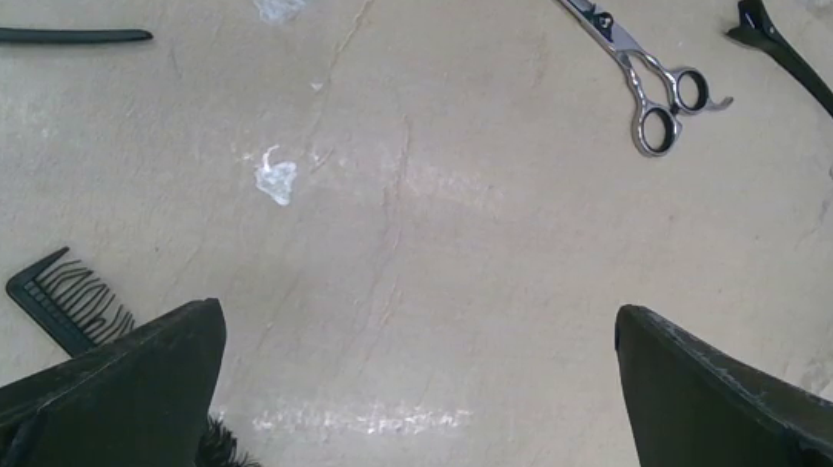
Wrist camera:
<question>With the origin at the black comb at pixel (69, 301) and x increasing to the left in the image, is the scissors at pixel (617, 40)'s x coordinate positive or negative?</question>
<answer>negative</answer>
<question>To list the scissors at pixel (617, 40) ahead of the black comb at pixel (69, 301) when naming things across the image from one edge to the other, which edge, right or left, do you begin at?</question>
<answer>right</answer>
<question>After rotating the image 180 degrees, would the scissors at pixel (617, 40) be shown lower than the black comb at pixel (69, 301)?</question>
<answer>yes</answer>
